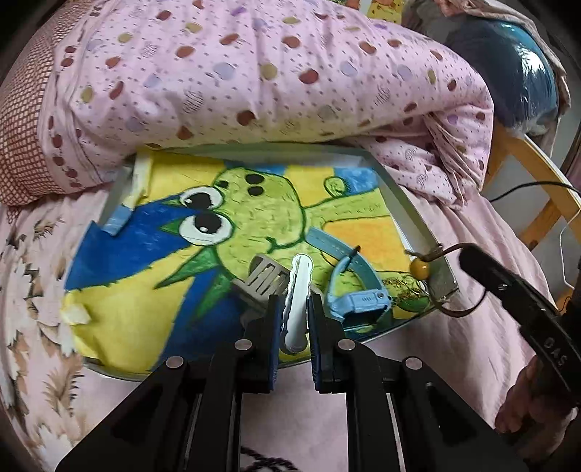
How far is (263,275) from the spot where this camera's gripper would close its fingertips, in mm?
25

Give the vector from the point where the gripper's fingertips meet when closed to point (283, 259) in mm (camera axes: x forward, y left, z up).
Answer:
(74, 7, 21)

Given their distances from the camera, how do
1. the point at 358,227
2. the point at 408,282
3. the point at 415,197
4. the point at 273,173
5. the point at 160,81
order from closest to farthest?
the point at 160,81 → the point at 408,282 → the point at 358,227 → the point at 273,173 → the point at 415,197

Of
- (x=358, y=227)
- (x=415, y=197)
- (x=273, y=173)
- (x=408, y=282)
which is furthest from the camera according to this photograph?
(x=415, y=197)

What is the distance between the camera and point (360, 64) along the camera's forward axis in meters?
0.159

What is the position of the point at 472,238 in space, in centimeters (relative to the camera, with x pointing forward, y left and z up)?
(26.3, -28.1, 1.0)

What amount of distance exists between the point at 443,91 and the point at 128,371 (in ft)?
1.396

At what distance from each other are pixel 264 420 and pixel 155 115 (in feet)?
0.858

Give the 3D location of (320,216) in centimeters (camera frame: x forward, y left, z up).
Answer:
(24.5, -3.2, 3.1)

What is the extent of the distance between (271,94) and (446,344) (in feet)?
0.979

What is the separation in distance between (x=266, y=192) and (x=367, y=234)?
0.125m

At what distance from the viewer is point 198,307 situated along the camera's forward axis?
162 mm

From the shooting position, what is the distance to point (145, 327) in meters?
0.140

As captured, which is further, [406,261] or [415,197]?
[415,197]

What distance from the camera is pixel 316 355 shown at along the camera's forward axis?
76 millimetres

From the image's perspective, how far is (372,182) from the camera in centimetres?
29.6

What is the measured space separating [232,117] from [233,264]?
136 millimetres

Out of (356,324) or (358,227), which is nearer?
(356,324)

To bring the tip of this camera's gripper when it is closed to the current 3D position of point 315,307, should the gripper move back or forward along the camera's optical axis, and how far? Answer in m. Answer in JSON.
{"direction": "back", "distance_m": 0.025}

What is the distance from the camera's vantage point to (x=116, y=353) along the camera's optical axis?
11.6 centimetres

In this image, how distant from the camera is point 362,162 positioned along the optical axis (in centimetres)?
30.5

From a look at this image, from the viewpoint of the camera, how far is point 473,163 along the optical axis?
25.8cm

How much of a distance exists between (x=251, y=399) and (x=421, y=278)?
211 millimetres

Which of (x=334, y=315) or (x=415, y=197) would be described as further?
(x=415, y=197)

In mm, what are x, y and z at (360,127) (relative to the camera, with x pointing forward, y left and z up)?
(226, -80, 136)

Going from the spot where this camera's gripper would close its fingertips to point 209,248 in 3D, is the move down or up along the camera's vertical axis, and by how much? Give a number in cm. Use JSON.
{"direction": "up", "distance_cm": 3.1}

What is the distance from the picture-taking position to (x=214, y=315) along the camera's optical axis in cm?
16.1
